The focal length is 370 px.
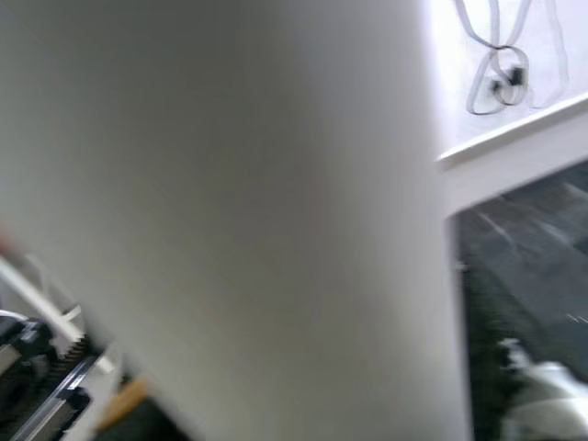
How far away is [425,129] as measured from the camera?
0.147 feet

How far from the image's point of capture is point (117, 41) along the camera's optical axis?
31 mm

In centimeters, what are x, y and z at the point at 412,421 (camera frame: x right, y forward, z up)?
(2.0, 6.1, -3.4)

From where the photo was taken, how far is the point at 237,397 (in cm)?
5.4

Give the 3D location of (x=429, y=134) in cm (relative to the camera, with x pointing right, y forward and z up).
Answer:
(1.7, 4.7, 1.1)

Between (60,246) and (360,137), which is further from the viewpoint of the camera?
(60,246)

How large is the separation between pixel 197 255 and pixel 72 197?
0.03m

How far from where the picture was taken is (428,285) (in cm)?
5.1

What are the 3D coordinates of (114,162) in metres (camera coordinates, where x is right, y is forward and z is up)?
(-0.017, 0.036, 0.005)

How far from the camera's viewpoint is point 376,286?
1.73 inches

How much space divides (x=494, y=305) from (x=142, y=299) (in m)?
0.06

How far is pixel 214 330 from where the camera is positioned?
44 mm

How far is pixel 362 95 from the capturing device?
36mm

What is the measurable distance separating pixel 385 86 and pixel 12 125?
37mm

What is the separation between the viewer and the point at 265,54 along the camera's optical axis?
34 millimetres

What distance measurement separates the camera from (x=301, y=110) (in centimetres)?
3.7

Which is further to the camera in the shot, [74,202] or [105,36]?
[74,202]

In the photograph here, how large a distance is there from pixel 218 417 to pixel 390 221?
0.04 meters

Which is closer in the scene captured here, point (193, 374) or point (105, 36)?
point (105, 36)

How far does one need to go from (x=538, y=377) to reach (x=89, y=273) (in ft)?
0.24
